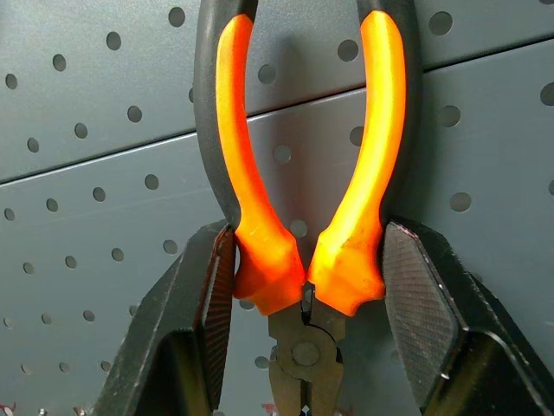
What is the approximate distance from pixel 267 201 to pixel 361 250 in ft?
0.09

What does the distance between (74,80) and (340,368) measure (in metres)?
0.14

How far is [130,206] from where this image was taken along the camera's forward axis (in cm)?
14.3

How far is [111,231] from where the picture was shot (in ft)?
0.49

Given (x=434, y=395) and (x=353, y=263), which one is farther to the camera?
(x=353, y=263)

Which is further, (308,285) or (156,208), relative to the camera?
(156,208)

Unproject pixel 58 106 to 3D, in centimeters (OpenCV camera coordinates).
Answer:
(-8.9, -4.2, 14.1)

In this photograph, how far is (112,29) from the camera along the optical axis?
0.418ft

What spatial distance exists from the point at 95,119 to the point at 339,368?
0.426 ft

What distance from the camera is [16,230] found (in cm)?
16.3

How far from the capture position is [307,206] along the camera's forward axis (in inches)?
4.83

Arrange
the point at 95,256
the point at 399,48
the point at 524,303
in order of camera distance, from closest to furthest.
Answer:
the point at 399,48 → the point at 524,303 → the point at 95,256

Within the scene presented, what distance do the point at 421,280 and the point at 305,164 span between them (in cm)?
6.2

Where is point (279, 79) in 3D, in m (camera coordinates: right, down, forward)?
(0.002, -0.044, 0.117)

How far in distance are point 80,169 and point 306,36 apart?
0.11 metres

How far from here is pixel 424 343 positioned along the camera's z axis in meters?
0.07

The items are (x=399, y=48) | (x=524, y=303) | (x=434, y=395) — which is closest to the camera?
(x=434, y=395)

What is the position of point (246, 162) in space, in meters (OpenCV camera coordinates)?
(-0.007, -0.011, 0.085)

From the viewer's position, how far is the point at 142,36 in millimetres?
125

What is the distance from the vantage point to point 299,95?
117 mm

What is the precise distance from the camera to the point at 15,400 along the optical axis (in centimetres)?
19.1
